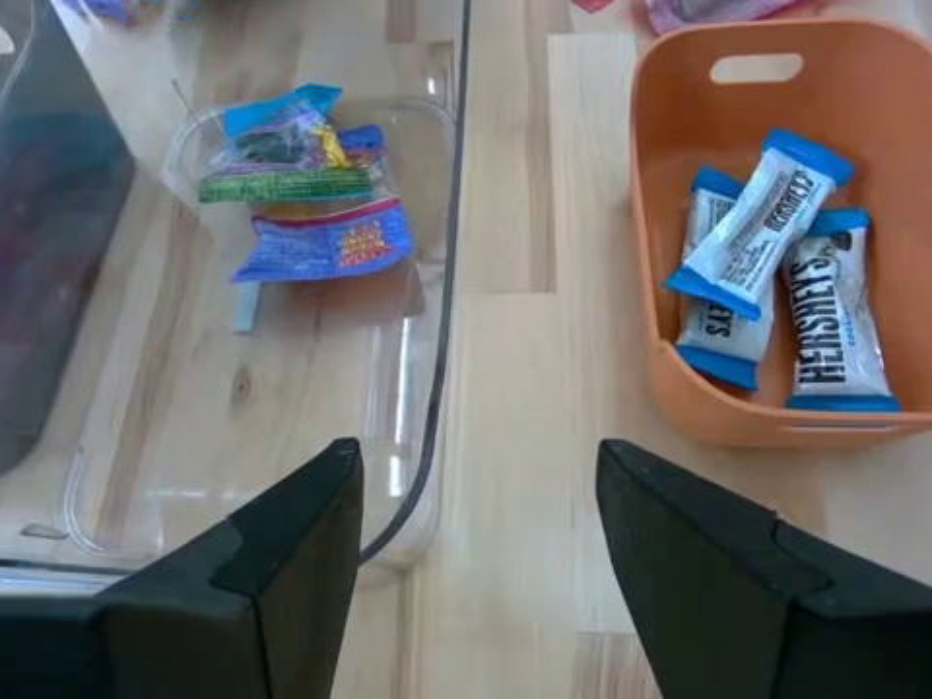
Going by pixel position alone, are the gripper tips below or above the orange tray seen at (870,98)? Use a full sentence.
The gripper tips appear below the orange tray seen at (870,98) in the picture.
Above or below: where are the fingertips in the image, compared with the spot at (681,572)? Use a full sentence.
In the image, the fingertips are above the spot at (681,572).
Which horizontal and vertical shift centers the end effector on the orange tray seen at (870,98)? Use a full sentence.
Depth aside, aligning with the orange tray needs a move of 15.9 cm to the right and 6.7 cm up.
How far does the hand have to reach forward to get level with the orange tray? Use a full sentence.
Looking down the gripper's axis, the fingertips are behind the orange tray by 16.0 cm.
